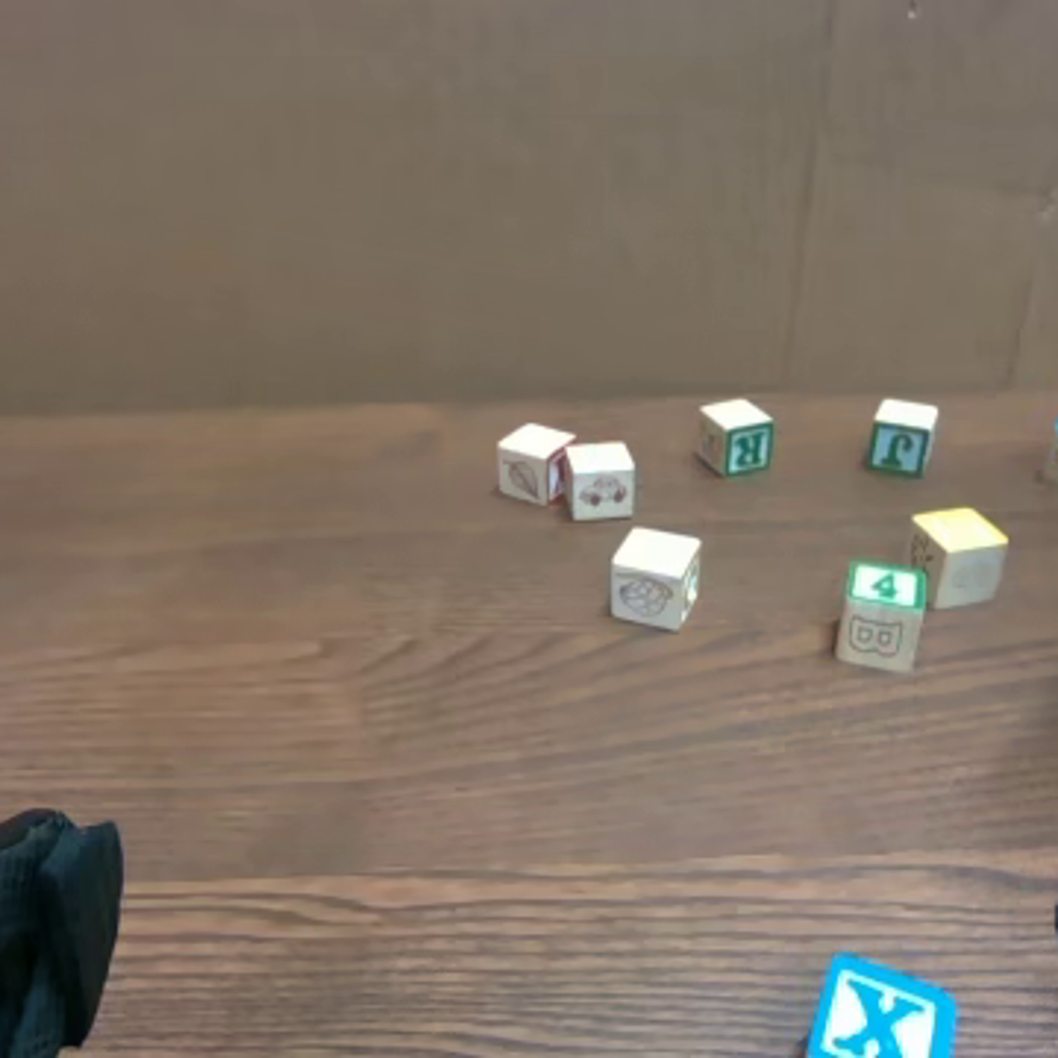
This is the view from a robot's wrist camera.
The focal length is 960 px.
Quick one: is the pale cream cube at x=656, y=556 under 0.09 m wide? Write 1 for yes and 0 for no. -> 1
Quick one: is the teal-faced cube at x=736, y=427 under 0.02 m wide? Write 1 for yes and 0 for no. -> 0
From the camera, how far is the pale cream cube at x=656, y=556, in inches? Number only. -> 15.6
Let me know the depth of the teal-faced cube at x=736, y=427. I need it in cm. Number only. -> 50.5
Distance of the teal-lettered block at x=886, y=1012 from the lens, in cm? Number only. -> 22.2
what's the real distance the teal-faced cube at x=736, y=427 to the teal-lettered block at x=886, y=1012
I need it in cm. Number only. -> 32.9
